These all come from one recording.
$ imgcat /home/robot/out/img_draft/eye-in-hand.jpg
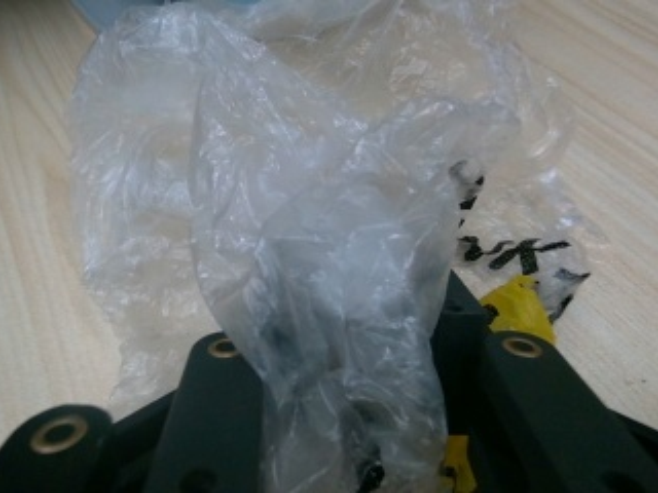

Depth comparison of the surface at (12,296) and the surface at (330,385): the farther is the surface at (12,296).
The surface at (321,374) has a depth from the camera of 7.2 centimetres.
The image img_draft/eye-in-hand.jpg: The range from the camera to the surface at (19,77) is 16.0 centimetres.
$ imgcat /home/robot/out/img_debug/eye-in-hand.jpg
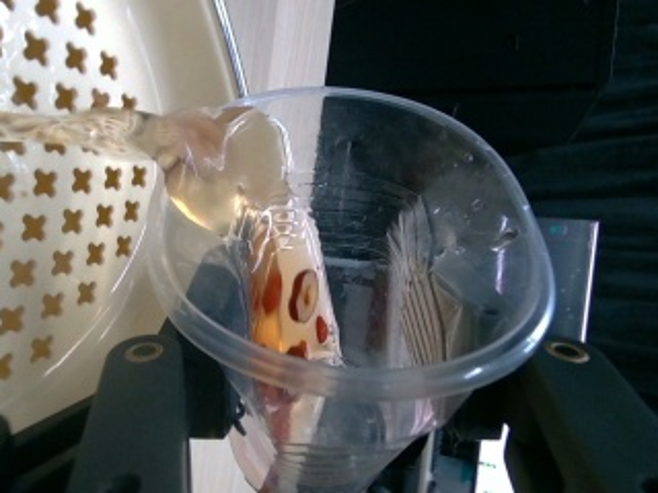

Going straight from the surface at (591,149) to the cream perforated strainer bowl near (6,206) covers 246.2 centimetres.
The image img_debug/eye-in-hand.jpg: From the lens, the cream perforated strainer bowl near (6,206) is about 9.4 centimetres away.
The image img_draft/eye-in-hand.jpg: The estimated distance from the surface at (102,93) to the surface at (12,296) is 6.4 centimetres.
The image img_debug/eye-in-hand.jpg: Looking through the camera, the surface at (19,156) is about 9.6 centimetres away.
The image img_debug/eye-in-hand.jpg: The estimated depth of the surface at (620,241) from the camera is 221.0 centimetres.
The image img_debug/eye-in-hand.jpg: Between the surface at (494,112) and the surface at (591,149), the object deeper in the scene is the surface at (591,149).
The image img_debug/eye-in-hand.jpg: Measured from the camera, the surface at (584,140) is 216.2 centimetres away.
